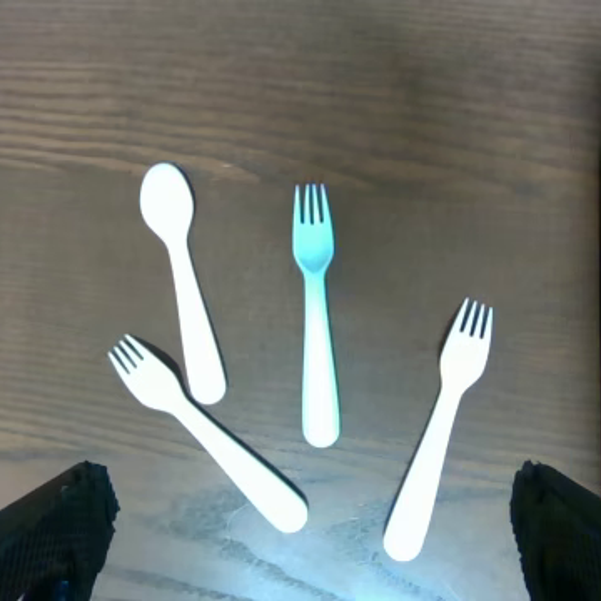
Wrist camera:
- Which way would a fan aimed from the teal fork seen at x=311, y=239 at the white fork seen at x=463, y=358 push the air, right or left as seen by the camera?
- Right
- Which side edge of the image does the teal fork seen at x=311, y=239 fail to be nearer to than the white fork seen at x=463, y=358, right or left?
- Right
